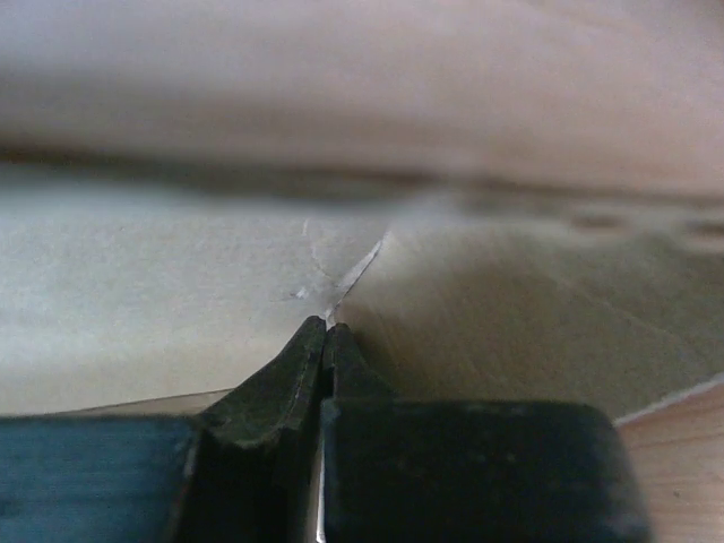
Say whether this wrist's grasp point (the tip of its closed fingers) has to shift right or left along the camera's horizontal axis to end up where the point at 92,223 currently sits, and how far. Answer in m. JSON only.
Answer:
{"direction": "left", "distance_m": 0.050}

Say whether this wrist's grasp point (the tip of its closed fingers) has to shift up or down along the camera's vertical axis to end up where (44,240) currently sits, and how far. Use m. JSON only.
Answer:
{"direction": "up", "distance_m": 0.024}

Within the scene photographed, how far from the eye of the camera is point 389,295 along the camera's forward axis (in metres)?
0.126

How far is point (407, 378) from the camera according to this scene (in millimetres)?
122

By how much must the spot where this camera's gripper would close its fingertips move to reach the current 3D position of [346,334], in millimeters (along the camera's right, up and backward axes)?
(7, 1, 24)

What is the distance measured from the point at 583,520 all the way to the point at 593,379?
6.1 cm

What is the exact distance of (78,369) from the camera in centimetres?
14.8

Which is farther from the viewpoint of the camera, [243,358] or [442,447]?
[243,358]

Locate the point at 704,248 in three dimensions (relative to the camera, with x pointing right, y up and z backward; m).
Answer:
(0.051, 0.003, -0.073)

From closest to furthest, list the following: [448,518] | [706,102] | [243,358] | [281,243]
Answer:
[448,518] < [706,102] < [281,243] < [243,358]

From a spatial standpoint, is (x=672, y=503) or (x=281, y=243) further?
(x=281, y=243)

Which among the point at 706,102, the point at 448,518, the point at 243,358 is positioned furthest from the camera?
the point at 243,358

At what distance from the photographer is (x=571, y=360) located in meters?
0.088

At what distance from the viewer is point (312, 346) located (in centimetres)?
11.4

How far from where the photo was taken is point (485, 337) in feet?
0.337

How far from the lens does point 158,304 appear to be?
0.439ft

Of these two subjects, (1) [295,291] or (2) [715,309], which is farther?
(1) [295,291]

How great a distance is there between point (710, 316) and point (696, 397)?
0.015 m

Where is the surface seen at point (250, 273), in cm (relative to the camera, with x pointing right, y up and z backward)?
(-3.0, 0.0, -13.1)

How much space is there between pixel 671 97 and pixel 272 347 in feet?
0.425

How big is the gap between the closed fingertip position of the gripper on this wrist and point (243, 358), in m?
0.037

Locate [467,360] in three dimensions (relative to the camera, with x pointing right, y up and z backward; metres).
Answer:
(0.023, -0.019, -0.106)

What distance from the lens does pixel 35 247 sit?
4.25 inches

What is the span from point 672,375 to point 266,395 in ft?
0.216

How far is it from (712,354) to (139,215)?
0.110 m

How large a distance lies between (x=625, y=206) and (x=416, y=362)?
2.30 inches

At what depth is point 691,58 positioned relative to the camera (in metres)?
0.071
